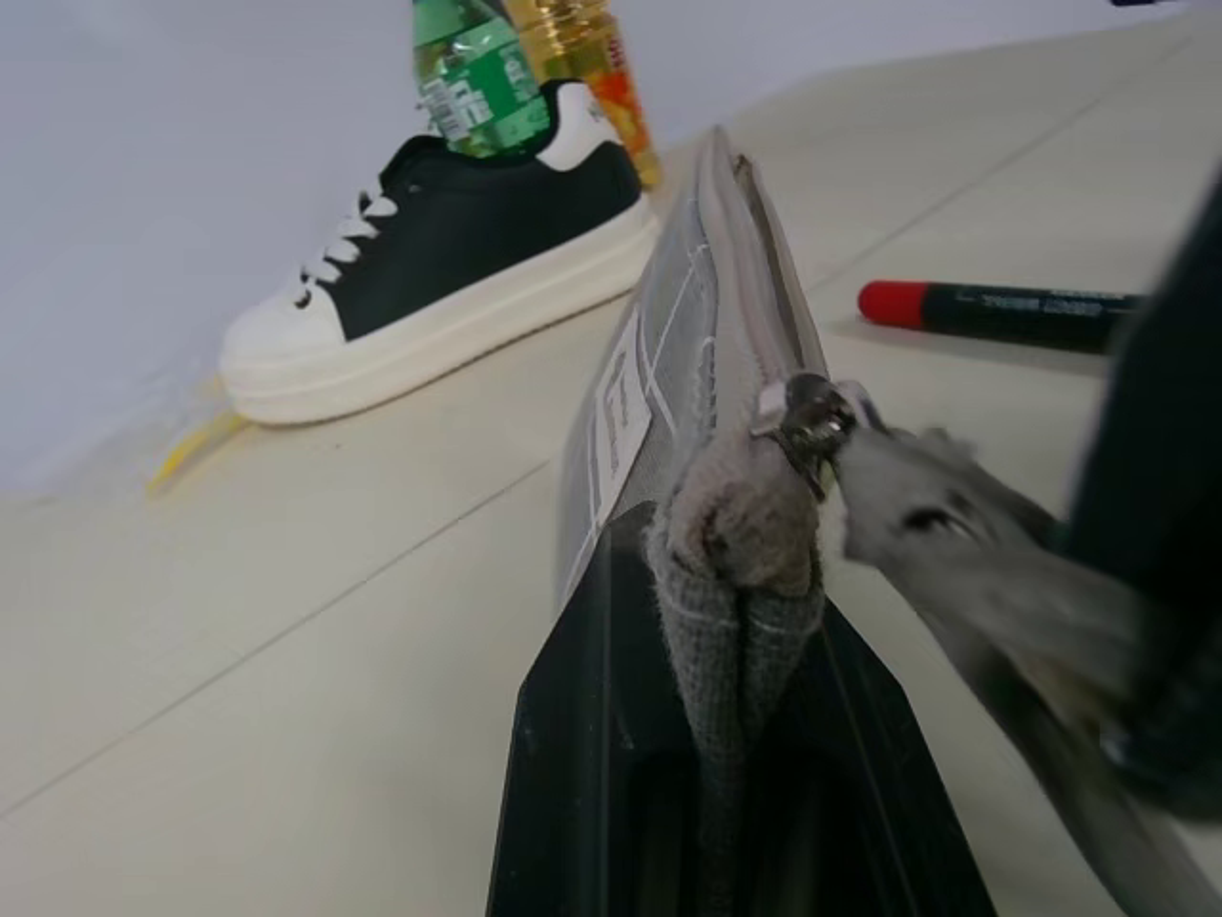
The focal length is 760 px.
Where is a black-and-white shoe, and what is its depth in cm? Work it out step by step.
Location: (422, 306)
Endpoints: (222, 351), (630, 164)
Size in the image = √((630 - 222)² + (351 - 164)²) = 449 px
Actual size ≈ 24.6 cm
Depth = focal length × actual size / size in the image = 760 × 24.6 / 449 = 41.6 cm
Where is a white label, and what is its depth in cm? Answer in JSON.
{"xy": [621, 409], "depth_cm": 13.9}
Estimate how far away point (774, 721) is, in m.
0.062
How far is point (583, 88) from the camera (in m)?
0.404
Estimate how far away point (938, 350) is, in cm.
27.8
